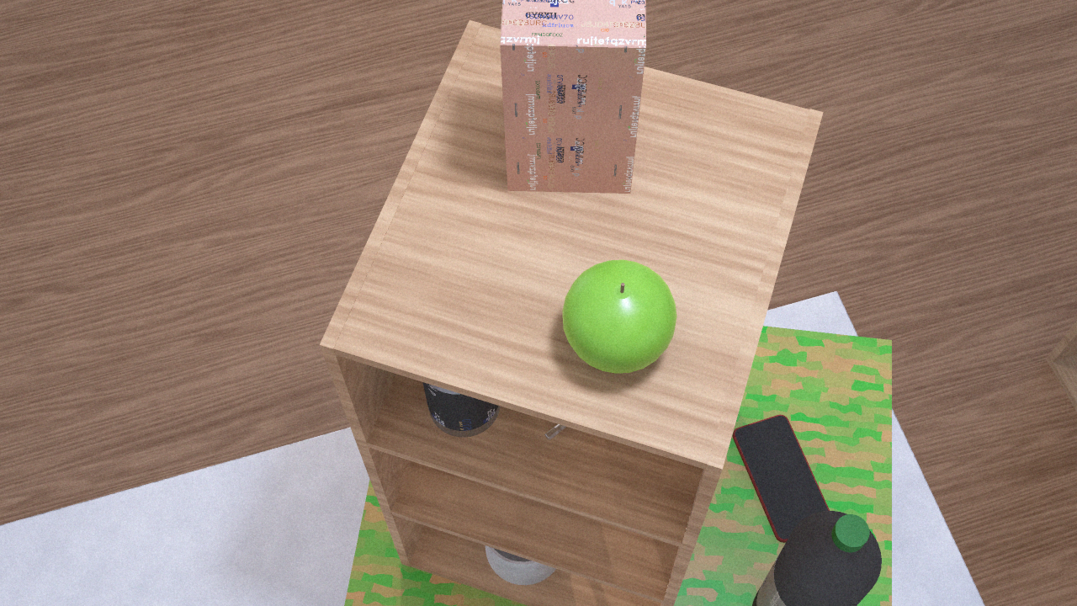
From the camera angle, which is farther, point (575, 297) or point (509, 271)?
point (509, 271)

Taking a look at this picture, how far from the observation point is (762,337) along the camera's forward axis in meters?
1.532

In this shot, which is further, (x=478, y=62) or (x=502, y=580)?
(x=502, y=580)

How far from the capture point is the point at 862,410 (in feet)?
4.876

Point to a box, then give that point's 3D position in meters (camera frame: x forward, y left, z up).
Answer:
(571, 93), at (0.848, -0.023, 0.143)

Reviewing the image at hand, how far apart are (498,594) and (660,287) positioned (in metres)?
0.641

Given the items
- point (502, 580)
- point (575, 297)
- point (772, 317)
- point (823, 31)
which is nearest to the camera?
point (575, 297)

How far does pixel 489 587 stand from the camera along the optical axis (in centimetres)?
138.0

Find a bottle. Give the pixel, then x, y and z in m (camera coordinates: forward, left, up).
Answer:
(824, 564), at (1.129, -0.258, -0.236)

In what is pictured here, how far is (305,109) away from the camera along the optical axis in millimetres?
2721

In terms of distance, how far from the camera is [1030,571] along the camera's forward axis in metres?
2.237

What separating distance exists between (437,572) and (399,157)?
1.423 metres

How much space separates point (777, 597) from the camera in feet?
4.061

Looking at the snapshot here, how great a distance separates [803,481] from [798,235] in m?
1.202

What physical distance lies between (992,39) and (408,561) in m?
2.028

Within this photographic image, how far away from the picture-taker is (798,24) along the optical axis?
2.821 m

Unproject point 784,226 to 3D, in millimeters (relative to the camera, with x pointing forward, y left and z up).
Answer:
(943, -186, 58)

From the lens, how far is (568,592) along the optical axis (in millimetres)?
1377

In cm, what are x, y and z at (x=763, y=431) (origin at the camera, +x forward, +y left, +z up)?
(146.6, -26.4, -15.1)
